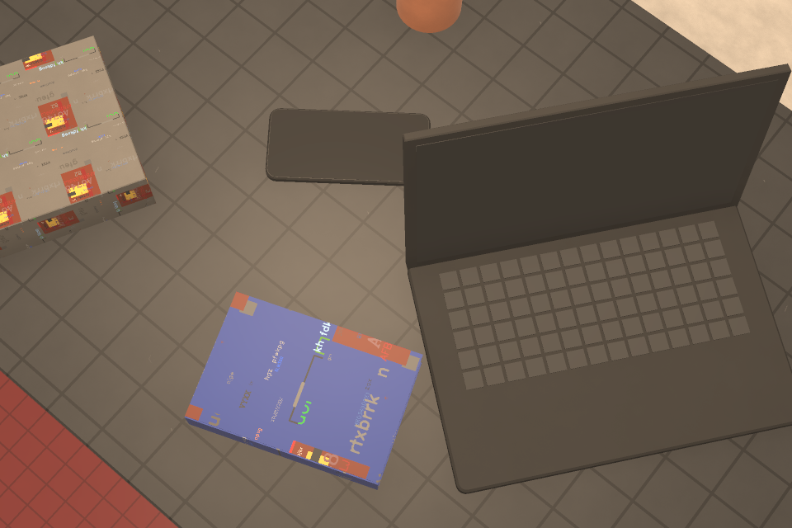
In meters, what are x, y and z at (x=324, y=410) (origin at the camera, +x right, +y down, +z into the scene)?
(-0.061, 0.126, 1.030)

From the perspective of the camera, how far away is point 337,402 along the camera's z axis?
1.032m

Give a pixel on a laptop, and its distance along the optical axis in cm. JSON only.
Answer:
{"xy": [595, 279], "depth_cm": 109.2}

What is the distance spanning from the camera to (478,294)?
1.084 metres

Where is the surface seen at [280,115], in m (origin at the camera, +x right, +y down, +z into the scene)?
(-0.111, -0.143, 1.148)

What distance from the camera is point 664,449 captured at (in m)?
1.041

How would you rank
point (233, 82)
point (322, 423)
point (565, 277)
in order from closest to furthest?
point (322, 423)
point (565, 277)
point (233, 82)

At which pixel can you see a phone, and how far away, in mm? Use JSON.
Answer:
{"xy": [339, 146], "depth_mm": 1138}

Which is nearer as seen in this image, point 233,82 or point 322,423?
point 322,423

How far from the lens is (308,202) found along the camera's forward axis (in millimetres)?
1126

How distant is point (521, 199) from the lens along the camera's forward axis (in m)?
1.033

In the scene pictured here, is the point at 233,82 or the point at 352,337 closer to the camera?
the point at 352,337

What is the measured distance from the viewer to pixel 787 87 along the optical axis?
159.6 centimetres

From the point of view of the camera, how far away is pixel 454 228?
1.051m

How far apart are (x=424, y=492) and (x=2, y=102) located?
520 millimetres

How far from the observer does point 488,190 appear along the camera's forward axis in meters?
1.010

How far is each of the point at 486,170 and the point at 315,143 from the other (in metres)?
0.219

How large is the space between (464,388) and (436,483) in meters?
0.086

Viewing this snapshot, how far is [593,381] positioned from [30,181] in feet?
1.746
